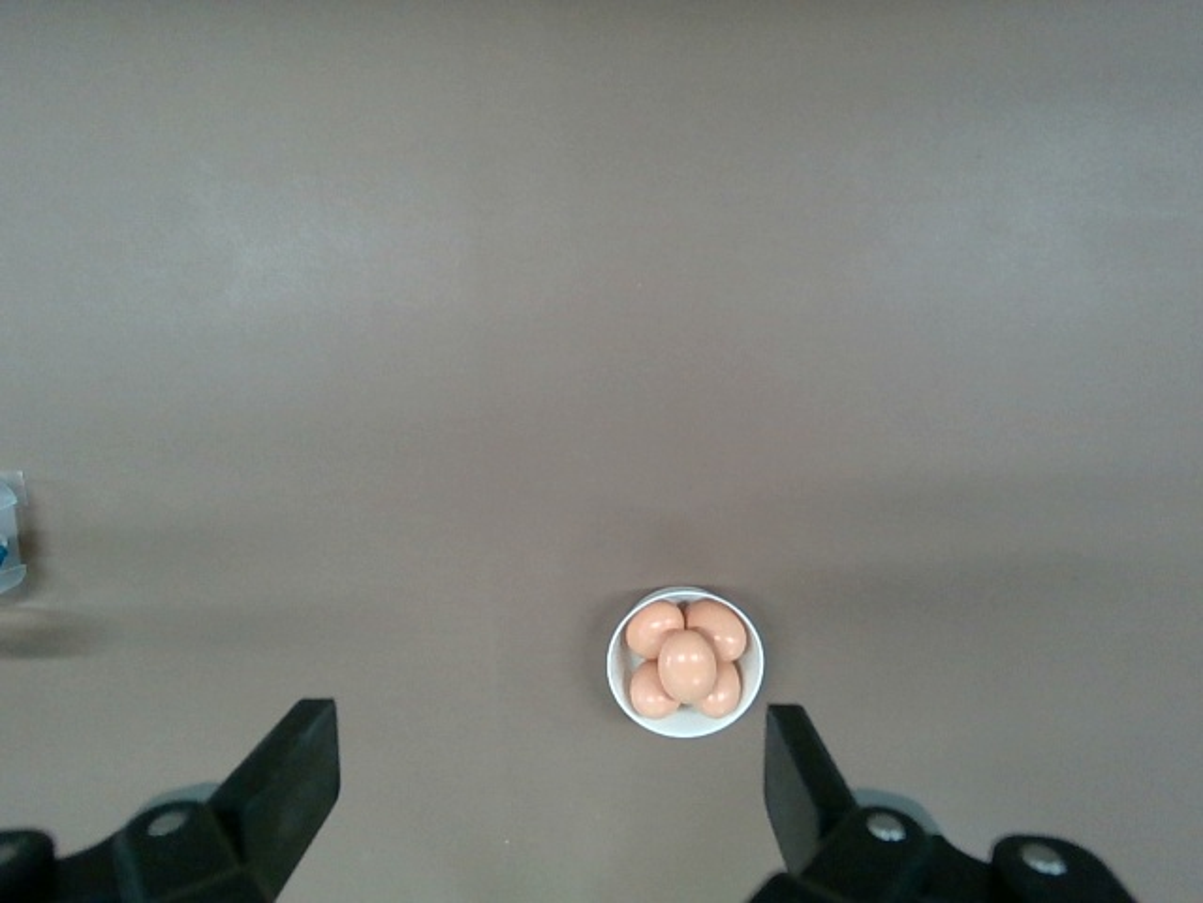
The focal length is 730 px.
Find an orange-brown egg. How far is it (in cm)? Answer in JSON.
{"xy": [653, 621], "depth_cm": 54.4}
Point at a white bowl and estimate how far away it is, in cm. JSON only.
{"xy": [687, 723], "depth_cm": 56.1}
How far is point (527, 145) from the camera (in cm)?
53.2
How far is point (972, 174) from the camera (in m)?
0.529
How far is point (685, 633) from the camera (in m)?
0.536
